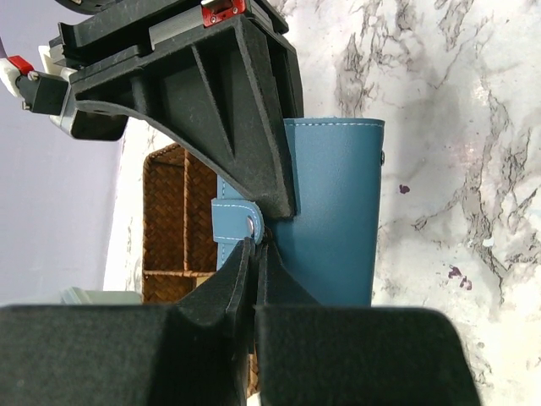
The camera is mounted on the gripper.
<question>Depth check: is point (x=136, y=184) in front of point (x=79, y=116) from the camera's point of view? Return JSON.</question>
<answer>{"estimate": false}</answer>
<question>From the camera, how far is point (x=252, y=240)? I need it in metres. Return JSON.</question>
<answer>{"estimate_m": 0.142}</answer>
<question>What distance separates point (x=55, y=247) from the camera? I need it in metres. Return JSON.</question>
<answer>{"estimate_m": 0.603}</answer>
<question>I want to know how far point (x=210, y=13) is from the camera. I need it in metres. Return JSON.</question>
<answer>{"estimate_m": 0.132}</answer>
